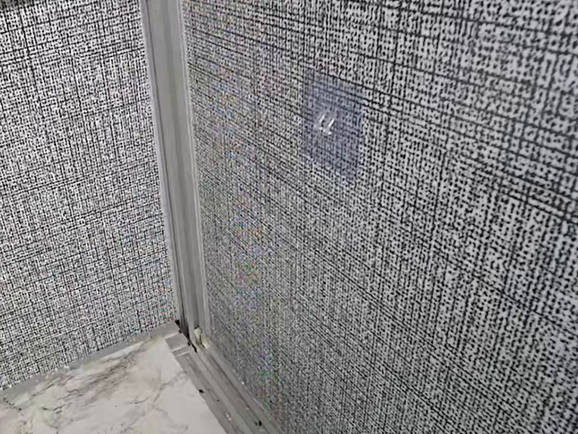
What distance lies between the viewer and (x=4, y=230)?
1.979ft

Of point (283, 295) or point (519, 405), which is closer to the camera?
point (519, 405)

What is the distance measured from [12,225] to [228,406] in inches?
13.79

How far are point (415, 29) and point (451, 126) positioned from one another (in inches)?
2.20

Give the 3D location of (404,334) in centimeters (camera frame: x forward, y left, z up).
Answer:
(43.4, -8.0, -8.4)

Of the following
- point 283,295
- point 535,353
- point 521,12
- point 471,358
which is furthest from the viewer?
point 283,295

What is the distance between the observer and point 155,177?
706mm

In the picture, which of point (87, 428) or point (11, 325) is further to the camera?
point (11, 325)

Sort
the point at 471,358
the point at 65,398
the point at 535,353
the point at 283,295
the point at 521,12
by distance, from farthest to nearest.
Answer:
the point at 65,398 > the point at 283,295 > the point at 471,358 > the point at 535,353 > the point at 521,12

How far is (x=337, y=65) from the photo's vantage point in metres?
0.415

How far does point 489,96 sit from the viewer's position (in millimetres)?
327

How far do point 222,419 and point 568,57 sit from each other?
1.636 ft

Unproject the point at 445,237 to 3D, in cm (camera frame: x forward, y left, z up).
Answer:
(37.7, -9.0, -1.4)

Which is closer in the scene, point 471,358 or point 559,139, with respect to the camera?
point 559,139

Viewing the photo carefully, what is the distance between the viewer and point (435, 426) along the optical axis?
433 millimetres

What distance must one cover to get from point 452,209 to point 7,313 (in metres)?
0.554

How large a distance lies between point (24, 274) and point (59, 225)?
0.255 feet

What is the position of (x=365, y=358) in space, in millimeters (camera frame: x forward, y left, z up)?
(484, -59, -114)

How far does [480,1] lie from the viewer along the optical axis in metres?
0.319

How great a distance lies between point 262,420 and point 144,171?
340 millimetres

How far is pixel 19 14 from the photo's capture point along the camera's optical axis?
536mm

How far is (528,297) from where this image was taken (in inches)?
13.47

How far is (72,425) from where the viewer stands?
0.610 metres
